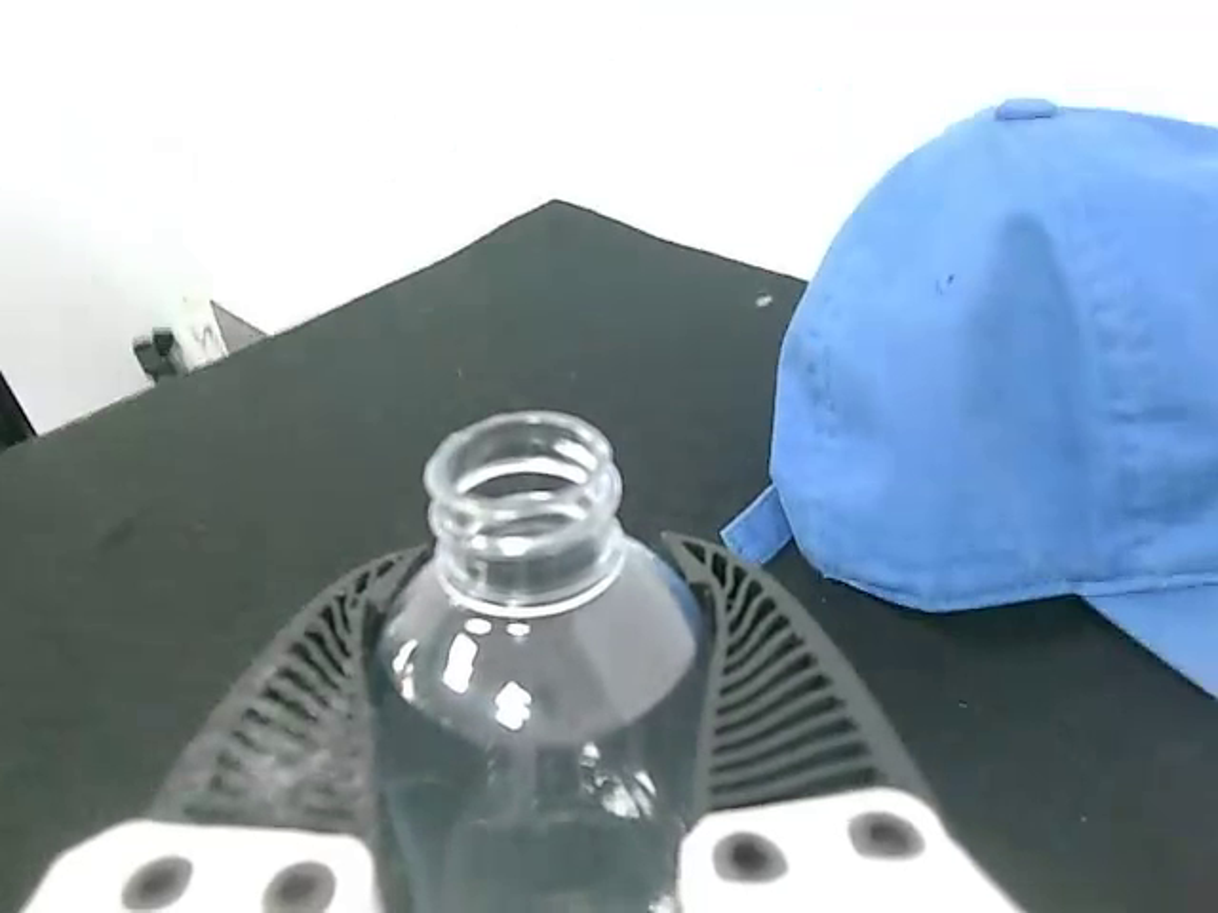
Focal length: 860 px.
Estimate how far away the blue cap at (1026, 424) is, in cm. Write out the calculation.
Real span: about 13.1 cm
Endpoints: (973, 608), (1118, 111)
Span in pixels = sqrt((1118 - 973)^2 + (608 - 111)^2) = 518 px
Depth = focal length * real span / span in pixels = 860 * 13.1 / 518 = 21.7 cm
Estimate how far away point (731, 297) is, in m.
0.411
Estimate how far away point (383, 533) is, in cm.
30.9
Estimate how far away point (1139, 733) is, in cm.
21.3
